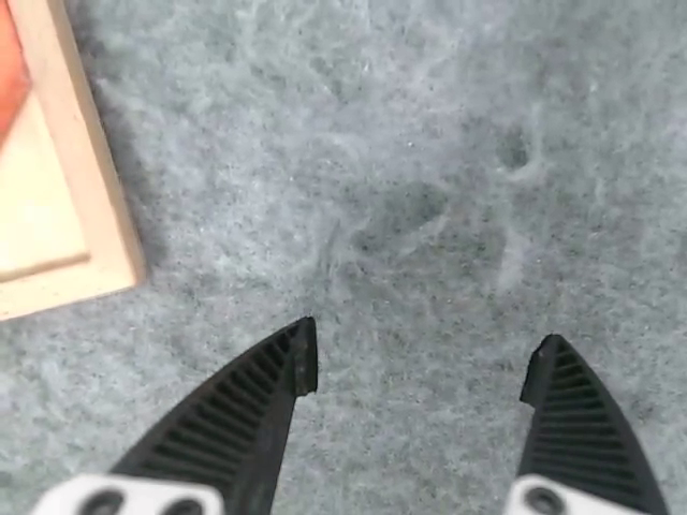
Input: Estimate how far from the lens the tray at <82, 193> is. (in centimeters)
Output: About 12.7 centimeters
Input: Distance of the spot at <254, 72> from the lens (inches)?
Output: About 5.2 inches
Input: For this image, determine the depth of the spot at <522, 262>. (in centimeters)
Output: About 14.4 centimeters
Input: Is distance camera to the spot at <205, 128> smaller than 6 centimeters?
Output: Nope
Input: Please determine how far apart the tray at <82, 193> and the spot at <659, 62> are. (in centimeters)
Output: About 16.2 centimeters
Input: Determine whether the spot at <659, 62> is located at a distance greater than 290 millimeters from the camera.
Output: Nope
